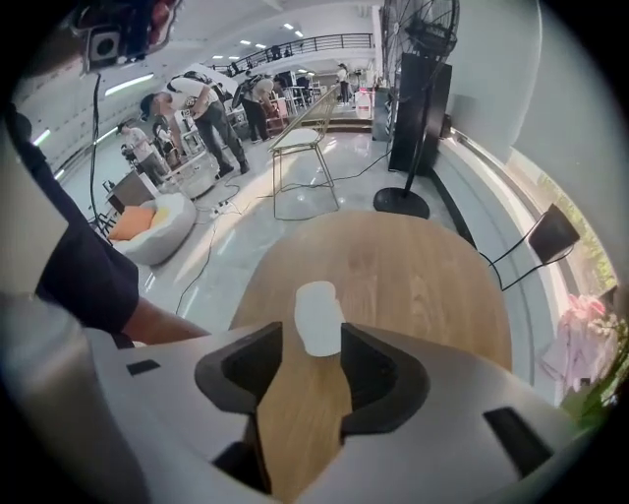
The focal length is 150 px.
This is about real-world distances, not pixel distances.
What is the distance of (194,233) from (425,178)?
230.8 cm

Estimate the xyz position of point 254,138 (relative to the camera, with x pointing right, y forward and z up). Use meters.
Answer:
(-1.297, 2.731, 2.487)

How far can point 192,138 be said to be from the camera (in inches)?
127.83

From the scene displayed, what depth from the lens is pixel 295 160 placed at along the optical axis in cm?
171.7

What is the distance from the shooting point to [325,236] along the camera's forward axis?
29.8cm

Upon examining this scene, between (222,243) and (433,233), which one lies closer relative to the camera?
(433,233)

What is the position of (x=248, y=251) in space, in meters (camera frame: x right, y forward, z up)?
(-0.422, 0.932, -0.010)

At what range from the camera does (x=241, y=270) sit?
0.85 metres

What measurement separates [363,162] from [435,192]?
0.83 metres

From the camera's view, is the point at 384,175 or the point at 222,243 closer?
the point at 222,243

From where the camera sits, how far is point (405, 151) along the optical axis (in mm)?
1127

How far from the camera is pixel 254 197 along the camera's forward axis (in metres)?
1.32

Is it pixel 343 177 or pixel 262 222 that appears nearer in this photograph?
pixel 262 222

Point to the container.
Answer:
(317, 318)

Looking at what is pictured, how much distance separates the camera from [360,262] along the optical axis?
25.2cm

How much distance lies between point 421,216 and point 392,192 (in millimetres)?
299

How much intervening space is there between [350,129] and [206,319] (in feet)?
11.55

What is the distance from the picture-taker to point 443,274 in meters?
0.21
